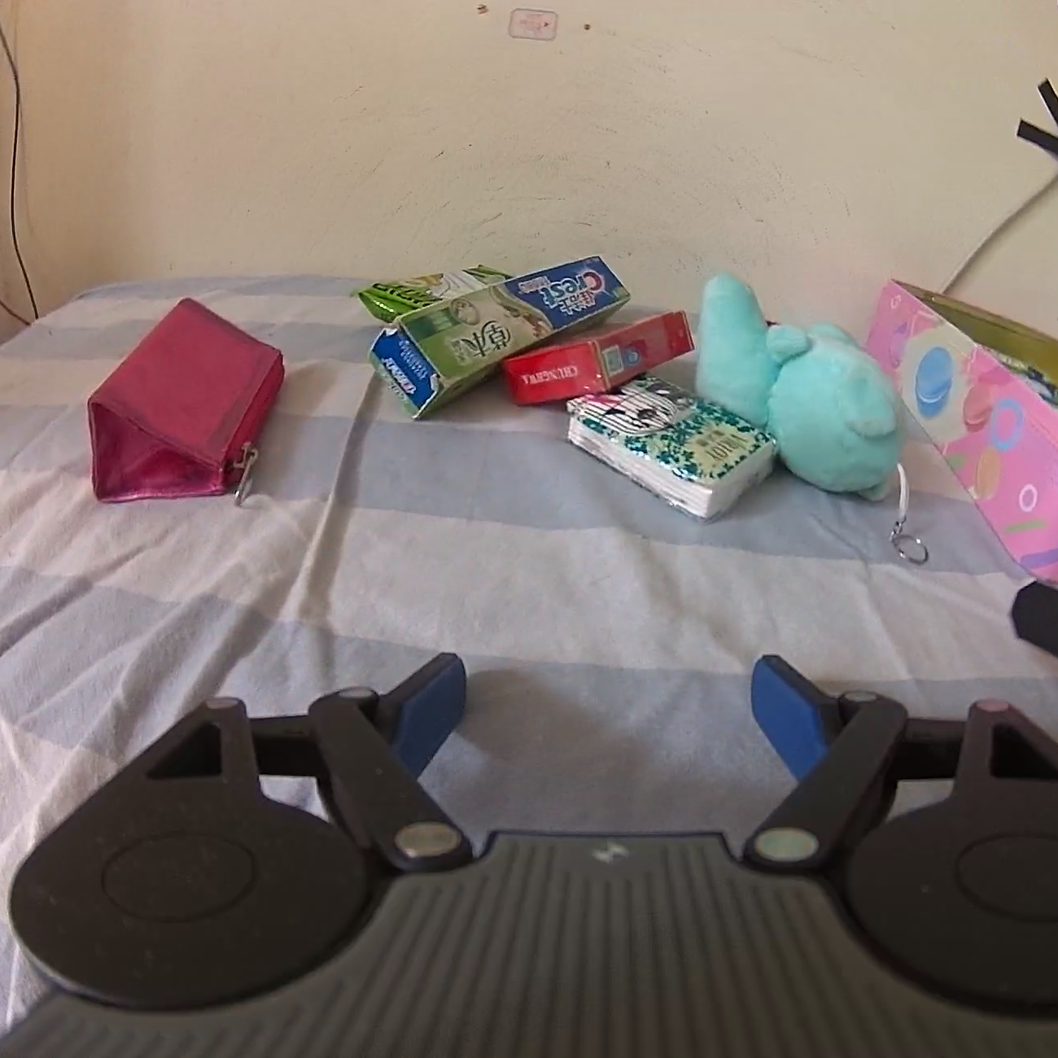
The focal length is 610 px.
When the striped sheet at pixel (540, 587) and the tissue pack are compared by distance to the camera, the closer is the striped sheet.
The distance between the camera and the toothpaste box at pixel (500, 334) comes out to 0.281 meters.
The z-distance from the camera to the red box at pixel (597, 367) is 0.251 meters.
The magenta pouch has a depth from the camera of 0.198 meters.
